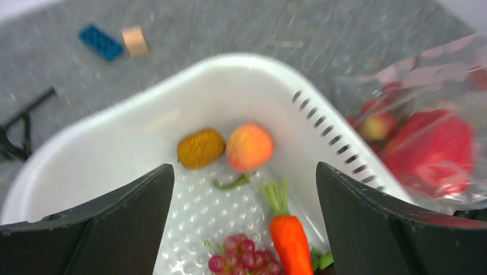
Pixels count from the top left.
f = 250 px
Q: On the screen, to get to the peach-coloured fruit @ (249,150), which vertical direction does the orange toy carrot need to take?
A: up
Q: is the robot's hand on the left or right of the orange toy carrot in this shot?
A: left
